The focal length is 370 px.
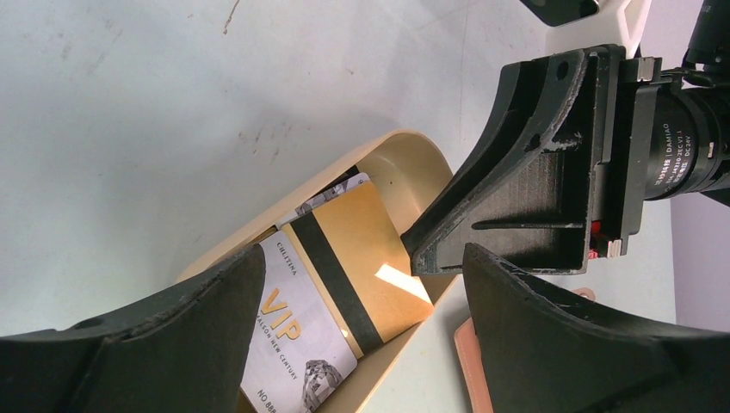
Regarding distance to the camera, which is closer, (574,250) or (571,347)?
(571,347)

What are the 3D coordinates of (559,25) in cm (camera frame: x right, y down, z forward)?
(10.0, -9.5, 19.1)

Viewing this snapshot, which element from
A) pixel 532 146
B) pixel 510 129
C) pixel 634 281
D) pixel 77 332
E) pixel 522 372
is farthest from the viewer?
pixel 634 281

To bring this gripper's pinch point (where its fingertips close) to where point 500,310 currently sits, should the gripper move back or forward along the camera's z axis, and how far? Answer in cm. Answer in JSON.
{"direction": "back", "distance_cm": 4.2}

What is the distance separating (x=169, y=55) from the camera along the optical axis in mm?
185

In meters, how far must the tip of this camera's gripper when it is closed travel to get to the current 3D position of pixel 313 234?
0.047

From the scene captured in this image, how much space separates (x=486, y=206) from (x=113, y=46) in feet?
0.622

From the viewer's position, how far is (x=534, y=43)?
444 mm

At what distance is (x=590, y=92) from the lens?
154 mm

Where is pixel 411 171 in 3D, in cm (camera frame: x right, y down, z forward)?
(3.0, -2.5, 25.2)

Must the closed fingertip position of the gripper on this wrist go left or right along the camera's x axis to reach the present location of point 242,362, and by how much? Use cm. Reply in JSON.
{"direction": "left", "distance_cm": 4.0}

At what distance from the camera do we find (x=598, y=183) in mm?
168

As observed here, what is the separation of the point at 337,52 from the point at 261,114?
0.078 meters

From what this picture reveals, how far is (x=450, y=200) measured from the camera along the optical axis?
194mm

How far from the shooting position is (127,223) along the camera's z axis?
0.166 m

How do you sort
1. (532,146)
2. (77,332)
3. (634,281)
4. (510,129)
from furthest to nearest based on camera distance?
(634,281) → (510,129) → (532,146) → (77,332)

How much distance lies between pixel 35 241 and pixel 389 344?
16.8 cm

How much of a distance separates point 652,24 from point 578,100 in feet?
1.887

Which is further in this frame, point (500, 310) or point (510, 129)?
point (510, 129)

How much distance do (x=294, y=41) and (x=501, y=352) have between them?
0.694ft

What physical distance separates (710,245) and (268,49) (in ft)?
2.954

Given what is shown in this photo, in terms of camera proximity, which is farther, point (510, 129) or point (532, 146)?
point (510, 129)

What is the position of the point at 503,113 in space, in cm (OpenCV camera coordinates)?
(7.2, -5.0, 19.5)

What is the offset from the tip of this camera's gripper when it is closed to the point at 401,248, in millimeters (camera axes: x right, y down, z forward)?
(21, 4, 54)

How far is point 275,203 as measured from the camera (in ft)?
0.684

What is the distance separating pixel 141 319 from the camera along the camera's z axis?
0.076 meters

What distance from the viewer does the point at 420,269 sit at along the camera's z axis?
17.9 centimetres
